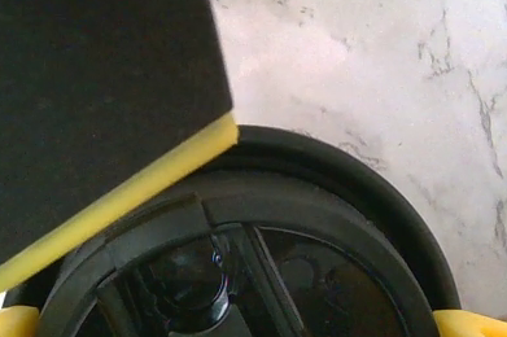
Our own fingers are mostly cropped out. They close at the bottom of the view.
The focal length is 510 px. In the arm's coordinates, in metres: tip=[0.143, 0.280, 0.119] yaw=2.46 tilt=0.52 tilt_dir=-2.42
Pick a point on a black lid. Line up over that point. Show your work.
Black lid: at (245, 311)
Where the gripper would land: (234, 331)
Error right in the image ≈ 0.001 m
Error up in the image ≈ 0.007 m
Image right, in the arm's axes = (cos(yaw), sin(yaw)) = (cos(2.46), sin(2.46)) = (-0.777, 0.630)
Image up, in the arm's axes = (-sin(yaw), cos(yaw)) = (-0.630, -0.777)
Move = error right · image right + error up · image up = 0.001 · (-0.777, 0.630) + 0.007 · (-0.630, -0.777) = (-0.005, -0.005) m
New position = tip + move = (0.143, 0.280) + (-0.005, -0.005) = (0.138, 0.275) m
Length of the move = √((-0.005)² + (-0.005)²) = 0.007 m
Lined up before moving (within 0.02 m)? 0.007 < 0.02, so yes
